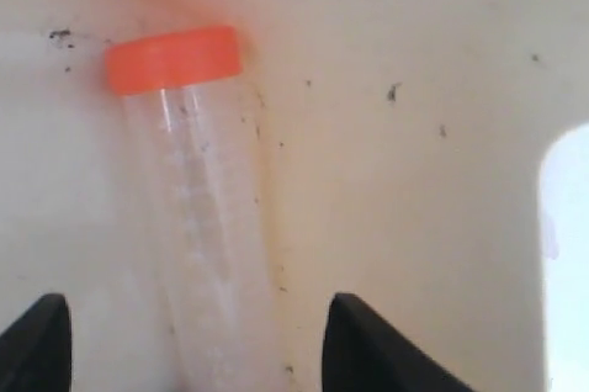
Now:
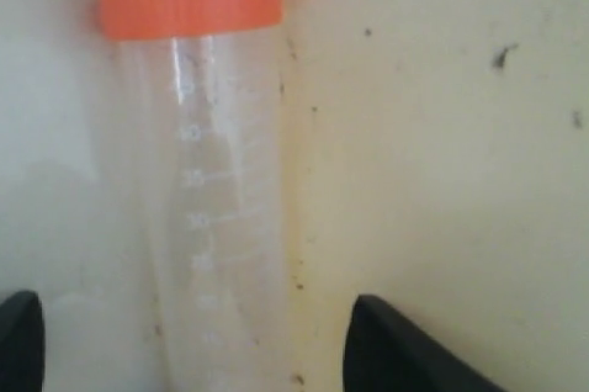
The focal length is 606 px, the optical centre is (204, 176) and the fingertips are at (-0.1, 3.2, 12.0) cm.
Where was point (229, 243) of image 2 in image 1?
[214, 243]
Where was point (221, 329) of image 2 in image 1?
[216, 318]
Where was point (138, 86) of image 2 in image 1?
[139, 127]
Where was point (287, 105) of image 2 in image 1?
[262, 142]
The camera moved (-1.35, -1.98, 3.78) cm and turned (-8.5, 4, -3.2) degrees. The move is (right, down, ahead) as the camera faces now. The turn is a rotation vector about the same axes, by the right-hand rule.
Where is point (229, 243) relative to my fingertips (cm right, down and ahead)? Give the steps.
Same point in image 1: (214, 243)
Lens distortion: small
Corrected for the turn = (214, 243) rotated by (8.5, -4, 3.2) degrees = (170, 152)
Disparity in y = 152 - 243 = -91 px
Pixels from centre = 152 - 176 = -24 px
Depth = (focal length · move down - pixels from centre · move ahead) / disparity = (606 · (-1.98) - (-24) · 3.78) / (-91) = (-1199.88 - (-90.72)) / (-91) = -1109.16 / (-91) = 12.2 cm
Right of the camera = (x - centre x) · depth / focal length = (229 - 204) · 12.2 / 606 = 0.5 cm
Down from the camera = (y - centre y) · depth / focal length = (243 - 176) · 12.2 / 606 = 1.3 cm
From the fingertips = (right, down, depth) - fingertips = (0.5, 1.3, 12.2) - (-0.1, 3.2, 12.0) = (0.6, -1.9, 0.2) cm
Would the fingertips close on that exact spot? maybe
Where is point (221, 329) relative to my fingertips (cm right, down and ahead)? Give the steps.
Same point in image 1: (216, 318)
Lens distortion: small
Corrected for the turn = (216, 318) rotated by (8.5, -4, 3.2) degrees = (169, 225)
Disparity in y = 225 - 329 = -104 px
Pixels from centre = 225 - 176 = 49 px
Depth = (focal length · move down - pixels from centre · move ahead) / disparity = (606 · (-1.98) - 49 · 3.78) / (-104) = (-1199.88 - 185.22) / (-104) = -1385.1 / (-104) = 13.3 cm
Right of the camera = (x - centre x) · depth / focal length = (221 - 204) · 13.3 / 606 = 0.4 cm
Down from the camera = (y - centre y) · depth / focal length = (329 - 176) · 13.3 / 606 = 3.4 cm
From the fingertips = (right, down, depth) - fingertips = (0.4, 3.4, 13.3) - (-0.1, 3.2, 12.0) = (0.5, 0.2, 1.3) cm
Would the fingertips close on that exact spot? maybe
